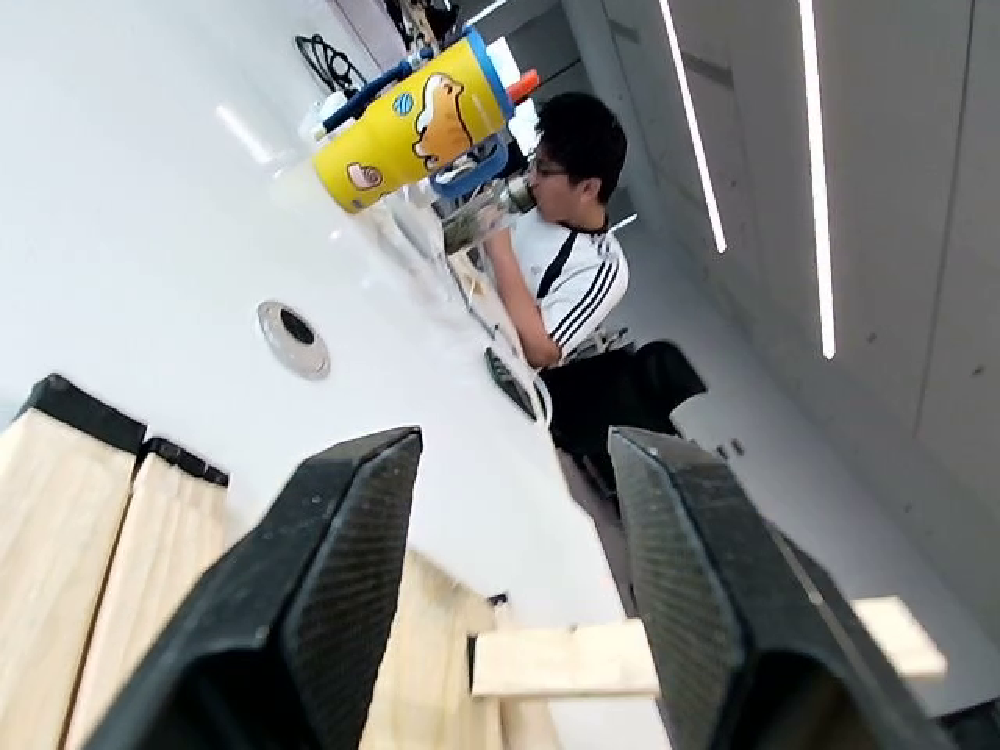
How long is the yellow cup in actual size? (in centimeters) Number only. -> 20.1
Is the slotted wooden leg at (64,475) farther from the camera than the yellow cup, or is it the other way around? -> yellow cup
distance from the slotted wooden leg at (64,475) to the yellow cup at (449,105)? (in centimeters) Number only. -> 44.9
